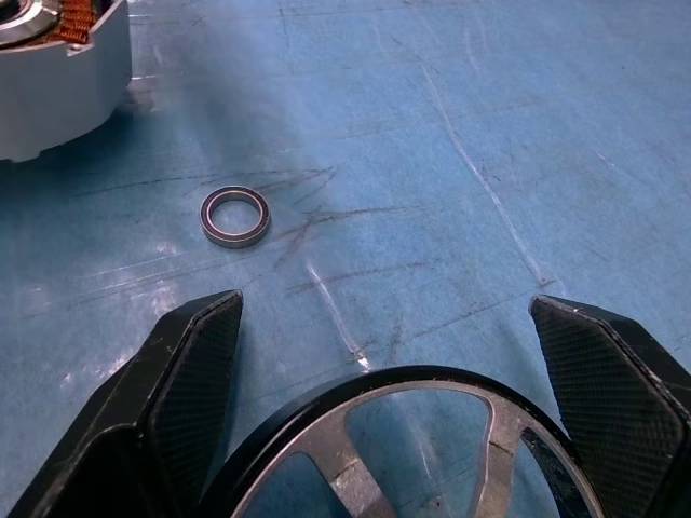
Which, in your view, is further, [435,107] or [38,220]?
[435,107]

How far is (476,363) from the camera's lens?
120mm

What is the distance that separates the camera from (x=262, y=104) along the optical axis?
0.516ft

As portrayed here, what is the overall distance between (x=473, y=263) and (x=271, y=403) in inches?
3.01

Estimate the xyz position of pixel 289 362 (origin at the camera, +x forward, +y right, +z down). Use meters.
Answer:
(0.111, -0.013, 0.026)

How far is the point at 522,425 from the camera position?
0.257 feet

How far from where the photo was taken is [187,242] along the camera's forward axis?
12.3 centimetres

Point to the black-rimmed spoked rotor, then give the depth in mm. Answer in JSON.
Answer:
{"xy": [500, 440], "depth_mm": 79}

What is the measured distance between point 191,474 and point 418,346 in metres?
0.07

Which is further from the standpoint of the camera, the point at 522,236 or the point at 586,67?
the point at 586,67

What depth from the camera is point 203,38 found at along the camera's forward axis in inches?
6.72

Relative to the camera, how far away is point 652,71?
0.23 m

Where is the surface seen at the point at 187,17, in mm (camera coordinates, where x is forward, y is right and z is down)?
(175, -63, -101)

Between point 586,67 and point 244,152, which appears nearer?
point 244,152

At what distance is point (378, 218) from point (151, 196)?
0.231 ft

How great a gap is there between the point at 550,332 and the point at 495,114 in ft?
0.39

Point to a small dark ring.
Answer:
(235, 216)

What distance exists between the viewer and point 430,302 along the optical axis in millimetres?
128

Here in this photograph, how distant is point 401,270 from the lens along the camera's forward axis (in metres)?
0.13
